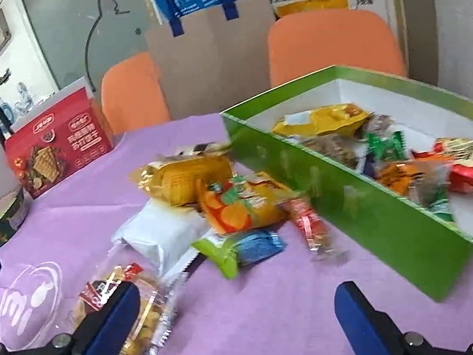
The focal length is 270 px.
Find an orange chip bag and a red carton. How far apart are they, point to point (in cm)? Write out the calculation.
Orange chip bag: pixel (234, 206), depth ≈ 21.3 cm
Red carton: pixel (65, 134), depth ≈ 44.3 cm
Difference in the image plane ≈ 37.4 cm
Depth difference = 44.3 − 21.3 = 23.0 cm
Total distance = √(difference in the image plane² + depth difference²) = √(37.4² + 23.0²) = 43.9 cm
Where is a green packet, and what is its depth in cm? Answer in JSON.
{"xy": [234, 251], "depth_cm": 19.7}
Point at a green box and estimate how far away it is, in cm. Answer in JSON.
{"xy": [429, 249], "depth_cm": 12.8}
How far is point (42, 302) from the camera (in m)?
0.243
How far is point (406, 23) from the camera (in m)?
0.633
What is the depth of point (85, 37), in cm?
99.4
